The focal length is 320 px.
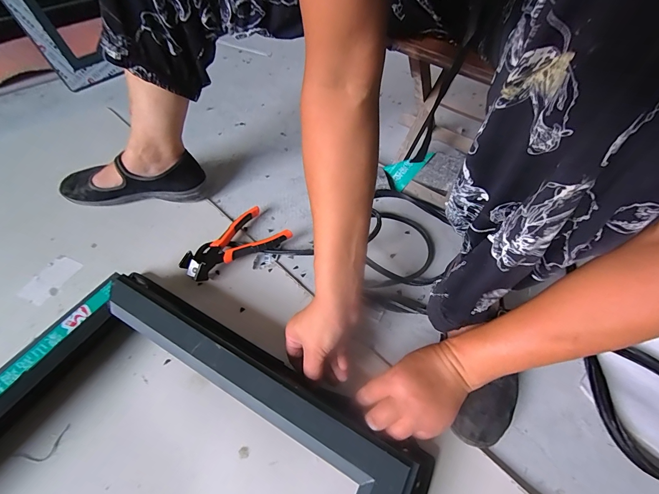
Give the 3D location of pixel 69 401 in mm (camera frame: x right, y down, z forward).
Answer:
(-317, 189, 393)

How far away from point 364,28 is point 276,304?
0.369 meters

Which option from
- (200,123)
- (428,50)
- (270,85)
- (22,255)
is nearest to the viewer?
(428,50)

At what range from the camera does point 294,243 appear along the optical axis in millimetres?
564

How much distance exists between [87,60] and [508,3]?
39.31 inches

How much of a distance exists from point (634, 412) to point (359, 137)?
48.8cm

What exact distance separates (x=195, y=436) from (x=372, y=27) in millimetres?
457

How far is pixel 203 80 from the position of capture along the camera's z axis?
1.553ft

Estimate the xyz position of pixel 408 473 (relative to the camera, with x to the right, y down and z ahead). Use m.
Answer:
(0.075, 0.213, 0.303)

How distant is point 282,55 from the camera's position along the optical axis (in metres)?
0.982

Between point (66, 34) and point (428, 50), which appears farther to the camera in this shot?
point (66, 34)

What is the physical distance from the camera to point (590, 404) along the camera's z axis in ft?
1.351

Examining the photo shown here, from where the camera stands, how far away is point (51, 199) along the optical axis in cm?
63.3

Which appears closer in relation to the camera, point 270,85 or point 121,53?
point 121,53

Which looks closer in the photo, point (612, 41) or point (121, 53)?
point (612, 41)

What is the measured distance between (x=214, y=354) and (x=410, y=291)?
30.0 centimetres

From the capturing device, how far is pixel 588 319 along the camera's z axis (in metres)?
0.261

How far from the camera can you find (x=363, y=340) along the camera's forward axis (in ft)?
1.503

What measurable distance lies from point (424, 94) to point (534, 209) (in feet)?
1.560

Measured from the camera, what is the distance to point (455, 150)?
745 mm

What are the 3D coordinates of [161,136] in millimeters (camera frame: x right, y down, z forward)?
(-266, -176, 510)

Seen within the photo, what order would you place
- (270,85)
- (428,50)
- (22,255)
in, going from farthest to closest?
(270,85), (22,255), (428,50)

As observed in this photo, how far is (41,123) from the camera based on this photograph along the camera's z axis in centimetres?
78.7
